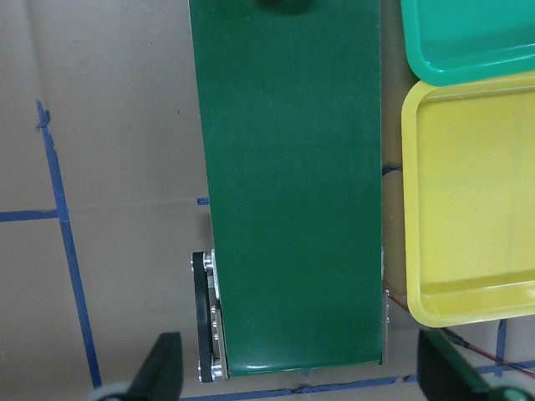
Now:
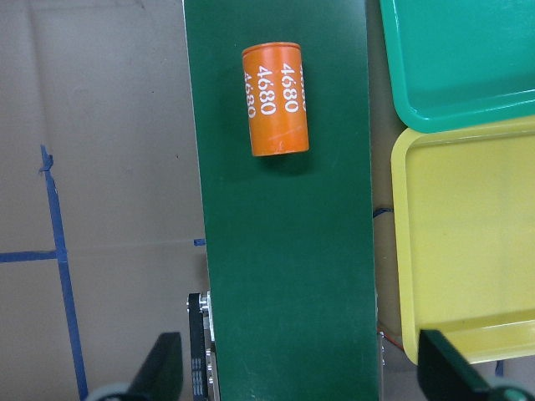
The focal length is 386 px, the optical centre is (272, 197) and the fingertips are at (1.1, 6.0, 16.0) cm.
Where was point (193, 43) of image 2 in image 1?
out of view
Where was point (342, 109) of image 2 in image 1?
[352, 61]
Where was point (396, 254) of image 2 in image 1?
[404, 214]
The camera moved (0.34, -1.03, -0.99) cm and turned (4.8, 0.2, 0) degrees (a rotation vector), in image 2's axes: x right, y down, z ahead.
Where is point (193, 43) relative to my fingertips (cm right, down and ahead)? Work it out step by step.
In image 1: out of view, so can't triangulate
Depth by eye ≈ 31.0 cm
Right of the camera = (x - centre x) · depth / focal length = (193 - 272) · 31.0 / 386 = -6.3 cm
Down from the camera = (y - centre y) · depth / focal length = (43 - 197) · 31.0 / 386 = -12.4 cm
From the fingertips = (right, down, depth) - fingertips = (-6.3, -12.4, 31.0) - (1.1, 6.0, 16.0) = (-7.4, -18.4, 15.0) cm
Is that point where the fingertips would close? no
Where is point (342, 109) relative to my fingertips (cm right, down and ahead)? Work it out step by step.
In image 1: (352, 61)
Lens distortion: small, but the point shifts too little to triangulate reliably
Depth by eye ≈ 32.6 cm
Right of the camera = (x - centre x) · depth / focal length = (342 - 272) · 32.6 / 386 = 5.9 cm
Down from the camera = (y - centre y) · depth / focal length = (109 - 197) · 32.6 / 386 = -7.4 cm
From the fingertips = (right, down, depth) - fingertips = (5.9, -7.4, 32.6) - (1.1, 6.0, 16.0) = (4.8, -13.4, 16.6) cm
Is that point where the fingertips would close? no
